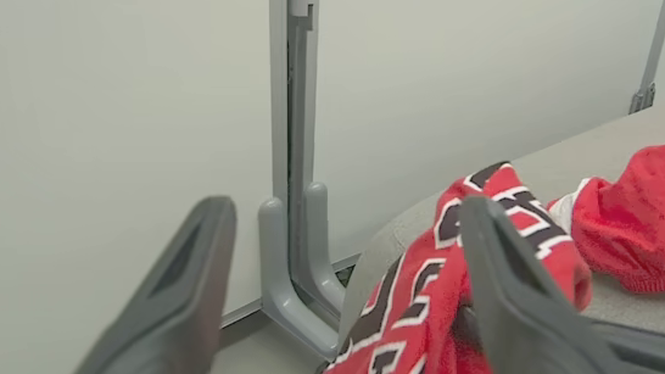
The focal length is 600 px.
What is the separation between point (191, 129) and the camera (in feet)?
2.375

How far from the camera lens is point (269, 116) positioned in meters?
0.792

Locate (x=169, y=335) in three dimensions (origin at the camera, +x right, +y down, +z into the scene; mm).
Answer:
(-20, 19, 78)

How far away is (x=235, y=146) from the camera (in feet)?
2.540

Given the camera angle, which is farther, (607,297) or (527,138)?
(527,138)

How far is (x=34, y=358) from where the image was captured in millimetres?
701

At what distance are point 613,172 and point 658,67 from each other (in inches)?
42.46

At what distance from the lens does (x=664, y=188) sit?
44.1cm

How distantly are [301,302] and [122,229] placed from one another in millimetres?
306

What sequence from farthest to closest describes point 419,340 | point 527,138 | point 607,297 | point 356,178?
point 527,138 → point 356,178 → point 607,297 → point 419,340

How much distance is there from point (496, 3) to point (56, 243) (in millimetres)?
777

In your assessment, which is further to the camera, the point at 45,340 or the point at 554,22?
the point at 554,22

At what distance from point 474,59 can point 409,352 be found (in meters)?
0.945

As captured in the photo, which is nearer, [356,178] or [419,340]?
[419,340]

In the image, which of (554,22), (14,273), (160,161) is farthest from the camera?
(554,22)

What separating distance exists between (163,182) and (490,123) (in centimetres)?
66.7

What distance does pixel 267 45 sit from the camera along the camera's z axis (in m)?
0.748

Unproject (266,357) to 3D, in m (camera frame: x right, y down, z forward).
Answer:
(-0.096, 0.259, 0.913)

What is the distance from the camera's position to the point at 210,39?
2.277 feet

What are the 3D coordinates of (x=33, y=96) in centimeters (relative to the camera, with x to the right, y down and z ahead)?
(-29.0, -8.8, 59.5)

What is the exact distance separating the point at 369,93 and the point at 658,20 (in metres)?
1.008

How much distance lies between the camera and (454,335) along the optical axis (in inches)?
6.33

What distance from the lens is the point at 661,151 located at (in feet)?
1.500
